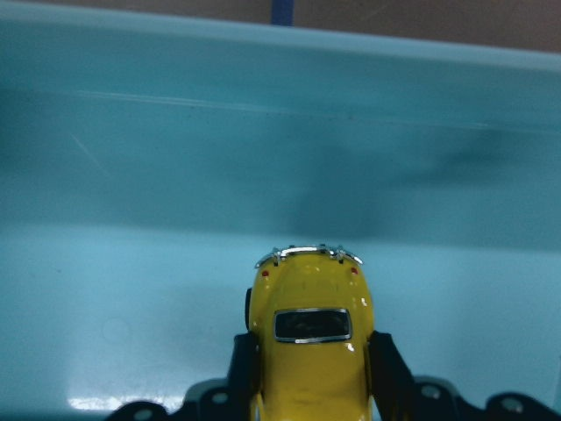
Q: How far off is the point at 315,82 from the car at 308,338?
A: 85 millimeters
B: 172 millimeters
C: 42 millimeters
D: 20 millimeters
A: A
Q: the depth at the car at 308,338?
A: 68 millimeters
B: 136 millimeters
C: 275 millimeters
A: B
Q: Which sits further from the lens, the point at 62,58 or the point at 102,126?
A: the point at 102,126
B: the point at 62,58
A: A
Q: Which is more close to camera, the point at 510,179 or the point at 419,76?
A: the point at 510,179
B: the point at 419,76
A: B
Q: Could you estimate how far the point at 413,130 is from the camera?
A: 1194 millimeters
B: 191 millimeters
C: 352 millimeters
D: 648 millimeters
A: B
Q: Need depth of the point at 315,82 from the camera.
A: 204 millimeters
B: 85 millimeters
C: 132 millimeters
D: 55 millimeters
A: C
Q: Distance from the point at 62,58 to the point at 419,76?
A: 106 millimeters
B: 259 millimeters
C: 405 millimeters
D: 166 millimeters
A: A
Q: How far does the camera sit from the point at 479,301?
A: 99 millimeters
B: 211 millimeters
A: B
